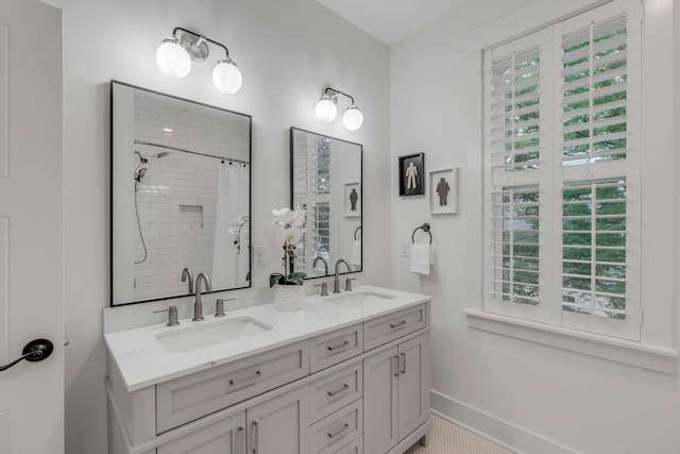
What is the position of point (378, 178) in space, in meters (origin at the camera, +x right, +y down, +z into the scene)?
(0.30, -0.38, 2.56)

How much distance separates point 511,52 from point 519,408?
211cm

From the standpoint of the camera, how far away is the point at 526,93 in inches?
74.4

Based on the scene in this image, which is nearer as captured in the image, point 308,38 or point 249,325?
point 249,325

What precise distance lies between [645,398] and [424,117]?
6.55 ft

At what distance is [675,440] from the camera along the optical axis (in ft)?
4.83

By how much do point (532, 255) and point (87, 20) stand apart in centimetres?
238

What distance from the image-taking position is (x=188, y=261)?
1.56m

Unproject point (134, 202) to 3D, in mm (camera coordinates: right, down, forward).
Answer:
(-880, -105, 1404)

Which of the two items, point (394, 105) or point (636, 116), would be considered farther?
point (394, 105)

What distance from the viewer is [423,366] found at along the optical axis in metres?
1.96

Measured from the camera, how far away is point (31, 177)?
0.98 m

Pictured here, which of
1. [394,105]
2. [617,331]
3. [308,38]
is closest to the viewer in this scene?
[617,331]

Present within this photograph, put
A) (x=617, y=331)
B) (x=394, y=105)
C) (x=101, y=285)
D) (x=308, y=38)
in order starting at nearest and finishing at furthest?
(x=101, y=285)
(x=617, y=331)
(x=308, y=38)
(x=394, y=105)

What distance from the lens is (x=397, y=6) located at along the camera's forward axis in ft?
7.17

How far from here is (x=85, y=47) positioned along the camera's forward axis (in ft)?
4.28

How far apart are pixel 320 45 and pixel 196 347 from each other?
1937 mm

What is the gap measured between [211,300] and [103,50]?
117 centimetres

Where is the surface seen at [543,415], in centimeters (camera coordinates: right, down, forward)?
(115, 106, 185)

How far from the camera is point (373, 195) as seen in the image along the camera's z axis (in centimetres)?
252

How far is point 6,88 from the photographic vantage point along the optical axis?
94cm

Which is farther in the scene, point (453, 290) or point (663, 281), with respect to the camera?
point (453, 290)

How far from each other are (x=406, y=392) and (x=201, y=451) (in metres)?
1.15
